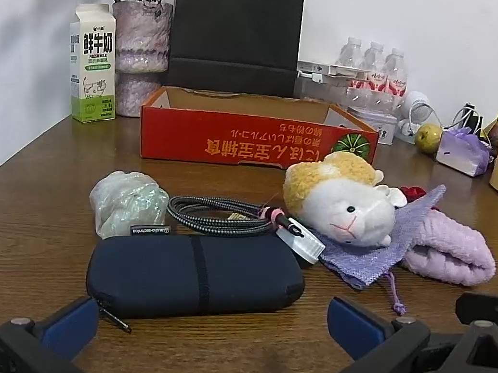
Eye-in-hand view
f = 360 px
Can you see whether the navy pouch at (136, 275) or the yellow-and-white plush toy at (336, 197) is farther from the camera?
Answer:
yellow-and-white plush toy
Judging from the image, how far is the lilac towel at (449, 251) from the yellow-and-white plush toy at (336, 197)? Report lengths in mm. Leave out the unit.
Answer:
113
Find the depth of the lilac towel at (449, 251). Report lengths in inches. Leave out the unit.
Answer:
10.2
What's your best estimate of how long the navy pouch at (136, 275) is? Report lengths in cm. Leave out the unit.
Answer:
13.8
